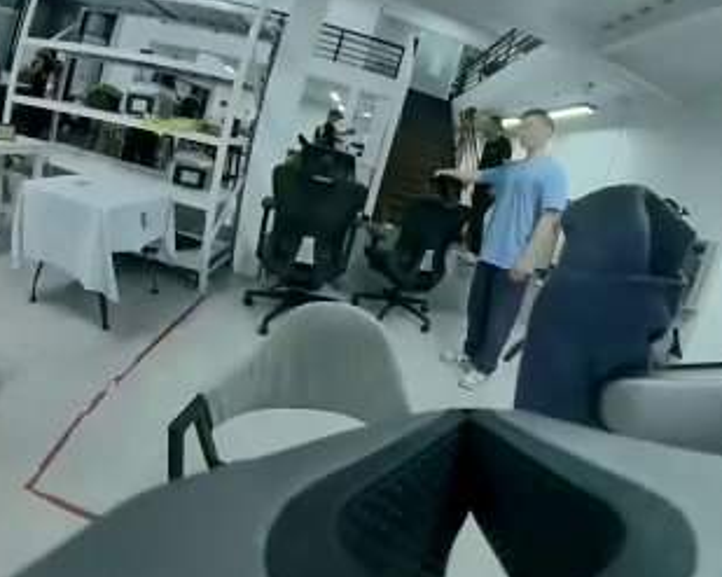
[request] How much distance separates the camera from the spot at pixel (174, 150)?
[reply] Around 2.40 m
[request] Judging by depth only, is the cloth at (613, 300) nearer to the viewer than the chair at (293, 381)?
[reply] Yes
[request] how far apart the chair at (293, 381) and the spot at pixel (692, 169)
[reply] Around 3.60 m
